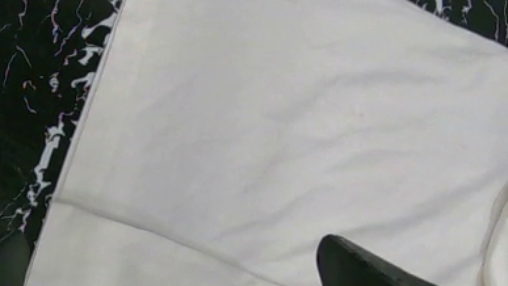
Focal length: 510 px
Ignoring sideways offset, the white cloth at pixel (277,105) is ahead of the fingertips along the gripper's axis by 22 cm.
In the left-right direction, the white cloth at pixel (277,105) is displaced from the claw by 8 cm right.
